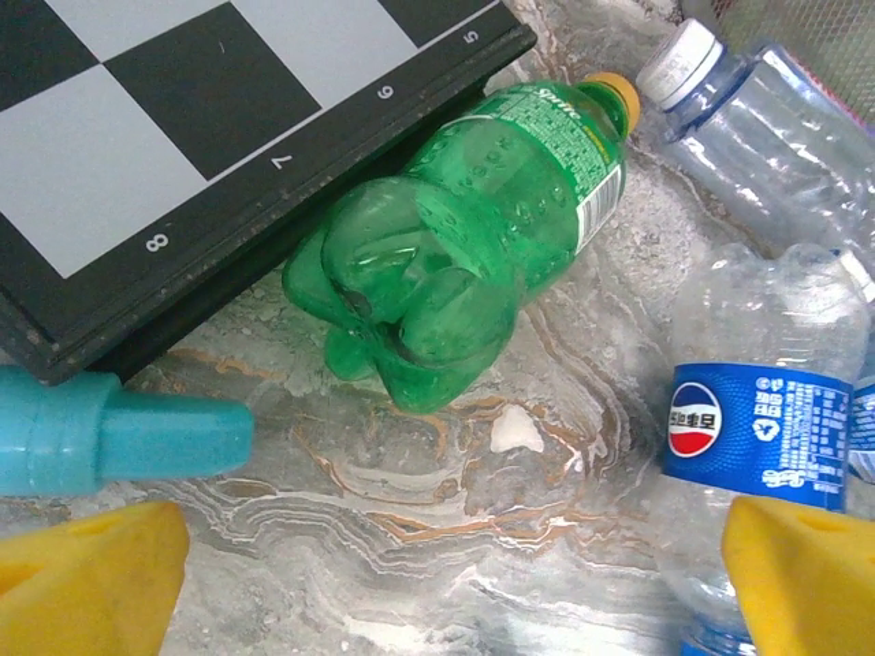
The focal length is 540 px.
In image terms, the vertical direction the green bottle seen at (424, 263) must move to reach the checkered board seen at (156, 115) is up.
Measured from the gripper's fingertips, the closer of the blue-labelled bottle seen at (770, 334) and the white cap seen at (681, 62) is the blue-labelled bottle.
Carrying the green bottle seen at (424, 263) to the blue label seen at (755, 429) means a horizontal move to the right in the frame.
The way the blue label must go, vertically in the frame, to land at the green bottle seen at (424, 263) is up.
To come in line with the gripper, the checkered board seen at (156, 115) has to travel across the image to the right.
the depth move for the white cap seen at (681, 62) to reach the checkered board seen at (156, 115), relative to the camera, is closer
